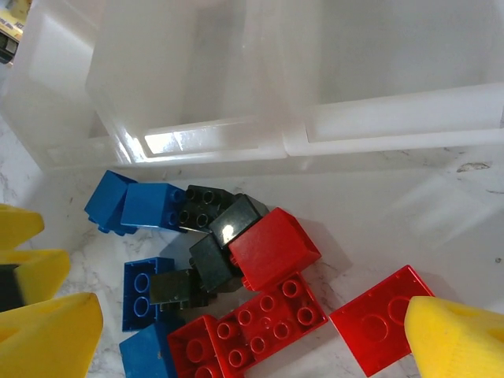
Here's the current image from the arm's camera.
Input: If a gradient fades the image to black at its bottom edge, which of the tilted red brick near (271, 248) or the flat red brick near (271, 319) would be dimmed more?
A) the tilted red brick B) the flat red brick
Output: B
Input: Using screen coordinates where y increases downward, is the dy needed to move a cursor from the tilted red brick near (271, 248) to the flat red brick near (271, 319) negative or positive?
A) negative B) positive
Output: B
